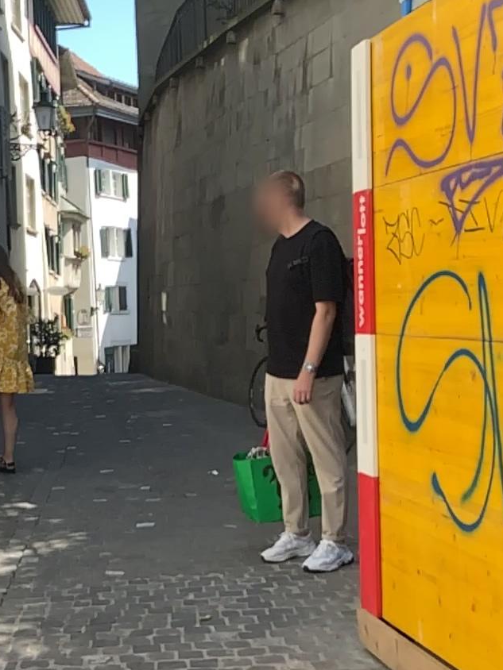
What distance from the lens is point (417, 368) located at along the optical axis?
416 centimetres

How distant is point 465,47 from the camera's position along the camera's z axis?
368 centimetres

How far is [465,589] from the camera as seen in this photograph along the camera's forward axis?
3821mm

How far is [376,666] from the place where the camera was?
4373 mm

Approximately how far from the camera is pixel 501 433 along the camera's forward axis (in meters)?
3.55

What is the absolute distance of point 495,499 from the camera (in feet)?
11.8

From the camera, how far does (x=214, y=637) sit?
481 centimetres

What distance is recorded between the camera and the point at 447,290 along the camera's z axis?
389 cm
